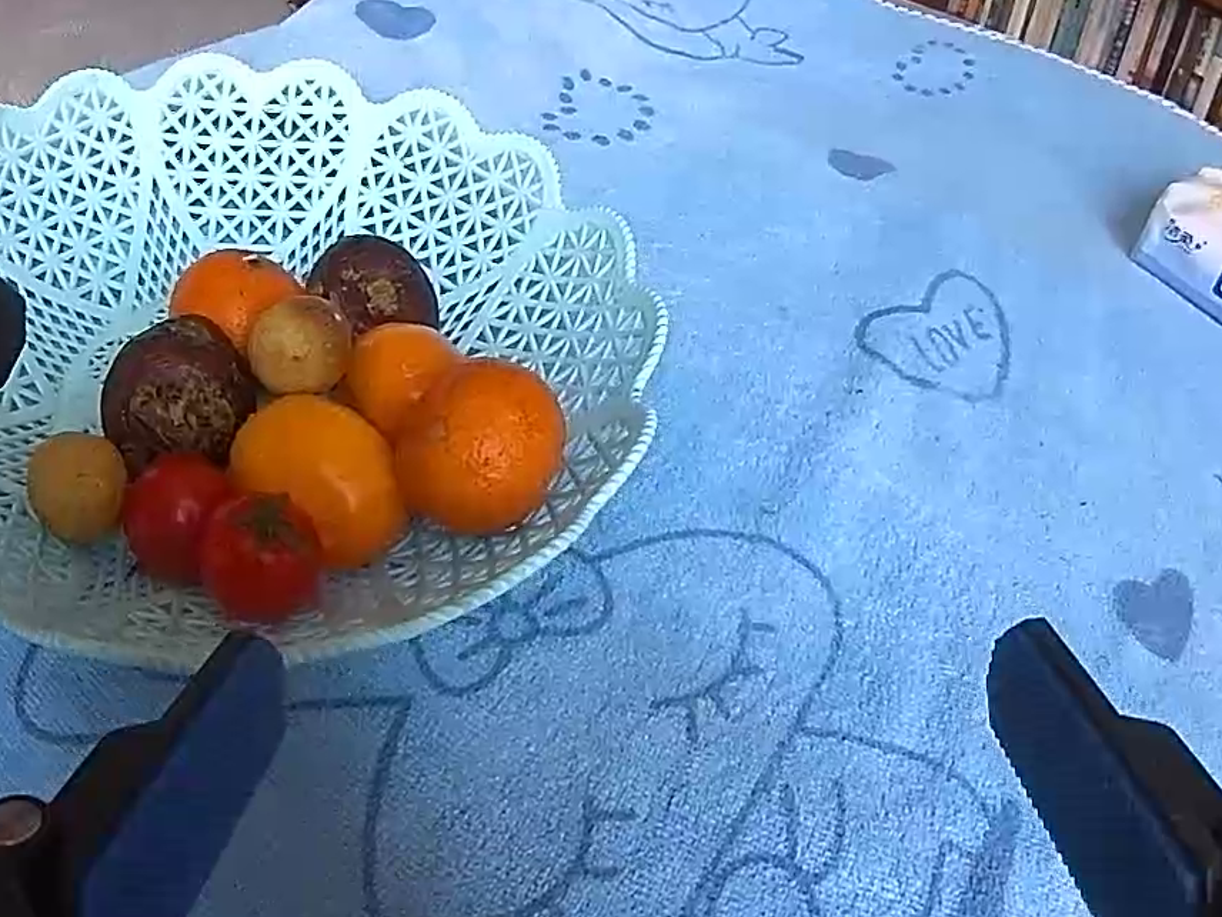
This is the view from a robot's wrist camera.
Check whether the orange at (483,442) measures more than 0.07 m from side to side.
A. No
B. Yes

A

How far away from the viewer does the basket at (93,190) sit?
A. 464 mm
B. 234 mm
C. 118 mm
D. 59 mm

B

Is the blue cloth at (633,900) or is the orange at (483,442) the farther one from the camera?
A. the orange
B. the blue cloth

A

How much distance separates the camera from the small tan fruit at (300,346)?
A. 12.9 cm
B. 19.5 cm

B

